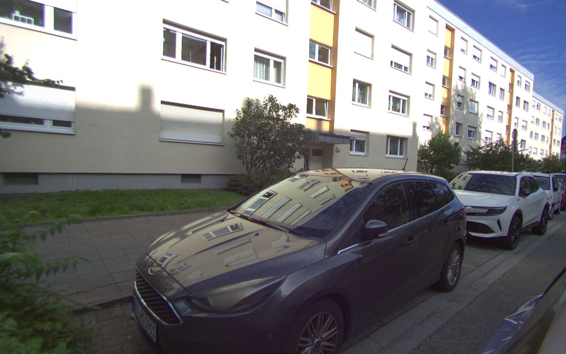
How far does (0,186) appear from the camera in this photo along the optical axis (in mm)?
8110

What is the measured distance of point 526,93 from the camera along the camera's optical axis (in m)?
42.1

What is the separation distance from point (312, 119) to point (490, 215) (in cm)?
1032

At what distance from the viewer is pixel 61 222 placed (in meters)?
5.76

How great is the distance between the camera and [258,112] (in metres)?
10.5

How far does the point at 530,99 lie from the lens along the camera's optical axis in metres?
43.6

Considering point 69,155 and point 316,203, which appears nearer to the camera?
point 316,203

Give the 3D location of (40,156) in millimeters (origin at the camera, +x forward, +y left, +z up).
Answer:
(8513, 6945, 473)

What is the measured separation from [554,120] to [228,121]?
3118 inches

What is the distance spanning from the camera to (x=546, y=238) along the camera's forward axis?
6884 mm

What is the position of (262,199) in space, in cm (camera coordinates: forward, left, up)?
(351, 20, -30)

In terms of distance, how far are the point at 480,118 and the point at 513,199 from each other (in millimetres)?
33170

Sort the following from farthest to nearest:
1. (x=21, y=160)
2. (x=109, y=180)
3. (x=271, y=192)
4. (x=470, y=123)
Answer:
(x=470, y=123)
(x=109, y=180)
(x=21, y=160)
(x=271, y=192)

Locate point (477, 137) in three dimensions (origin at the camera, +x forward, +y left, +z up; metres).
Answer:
(32.93, -22.32, 3.91)

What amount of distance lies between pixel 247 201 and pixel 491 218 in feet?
16.9

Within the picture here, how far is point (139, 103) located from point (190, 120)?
1885mm

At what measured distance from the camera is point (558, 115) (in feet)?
210

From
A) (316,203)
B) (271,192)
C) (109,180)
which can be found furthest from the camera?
(109,180)

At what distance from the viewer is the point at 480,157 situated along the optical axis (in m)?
29.3

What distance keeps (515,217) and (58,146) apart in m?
11.8

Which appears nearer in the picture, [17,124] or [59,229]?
[59,229]

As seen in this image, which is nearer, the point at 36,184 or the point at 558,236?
the point at 558,236

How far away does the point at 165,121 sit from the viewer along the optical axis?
1070 cm
